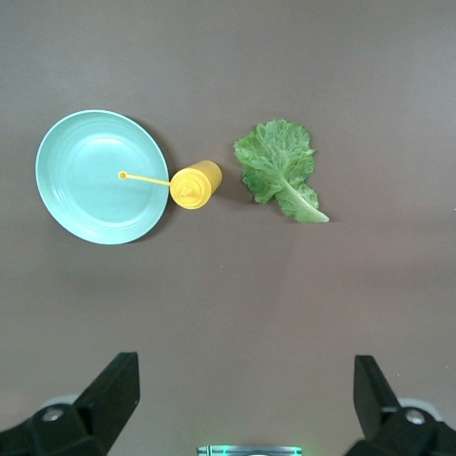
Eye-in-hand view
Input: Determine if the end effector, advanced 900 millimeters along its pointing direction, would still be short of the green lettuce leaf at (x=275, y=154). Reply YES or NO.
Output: NO
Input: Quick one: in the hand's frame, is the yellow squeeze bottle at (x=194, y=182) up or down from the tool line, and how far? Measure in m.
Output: Go 0.083 meters up.
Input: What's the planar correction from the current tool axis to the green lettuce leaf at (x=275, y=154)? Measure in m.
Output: Go 0.016 meters right and 0.125 meters up.
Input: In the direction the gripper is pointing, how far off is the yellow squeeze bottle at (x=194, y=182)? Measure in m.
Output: Roughly 0.263 meters.
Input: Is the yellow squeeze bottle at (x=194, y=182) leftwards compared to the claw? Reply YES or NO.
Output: YES
